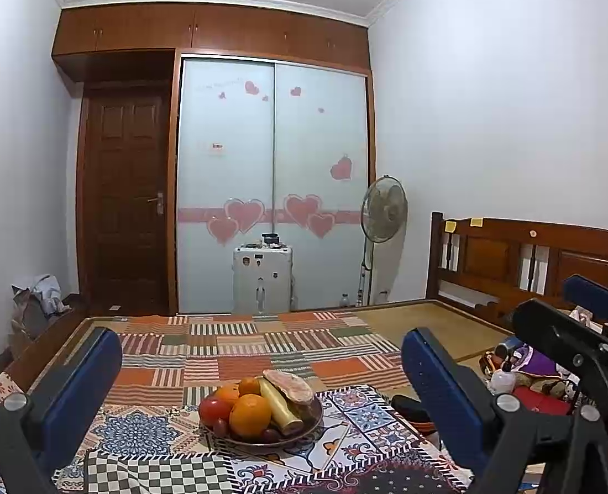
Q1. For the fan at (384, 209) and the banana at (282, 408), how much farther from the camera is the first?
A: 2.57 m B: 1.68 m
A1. B: 1.68 m

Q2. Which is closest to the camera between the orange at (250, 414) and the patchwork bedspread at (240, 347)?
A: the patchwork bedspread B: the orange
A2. B: the orange

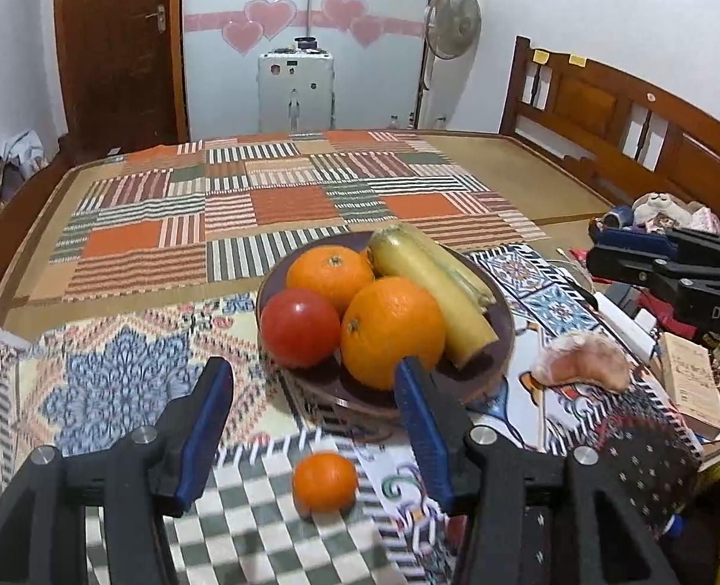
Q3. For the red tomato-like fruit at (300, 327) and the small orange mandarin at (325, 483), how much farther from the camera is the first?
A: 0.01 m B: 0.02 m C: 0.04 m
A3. C: 0.04 m

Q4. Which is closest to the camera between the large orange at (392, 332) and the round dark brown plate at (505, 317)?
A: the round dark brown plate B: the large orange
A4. B: the large orange

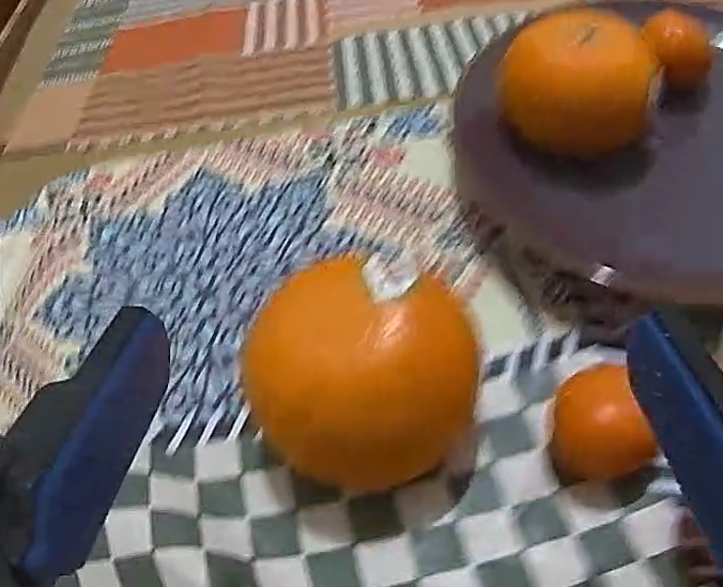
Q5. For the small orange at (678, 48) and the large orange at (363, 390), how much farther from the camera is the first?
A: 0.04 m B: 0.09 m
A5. B: 0.09 m

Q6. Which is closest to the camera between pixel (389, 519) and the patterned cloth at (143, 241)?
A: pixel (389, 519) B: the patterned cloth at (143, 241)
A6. A: pixel (389, 519)

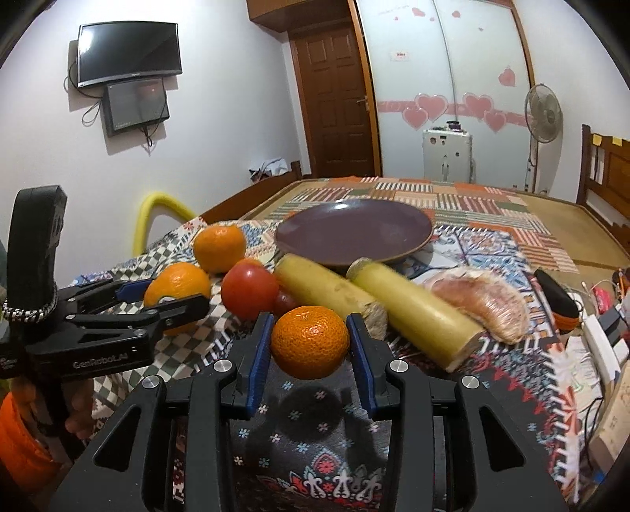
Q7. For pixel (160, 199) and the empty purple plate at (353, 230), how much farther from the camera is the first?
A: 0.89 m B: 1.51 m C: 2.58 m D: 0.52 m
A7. A: 0.89 m

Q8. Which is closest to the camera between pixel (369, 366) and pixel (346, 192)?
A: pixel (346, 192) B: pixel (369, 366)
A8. B: pixel (369, 366)

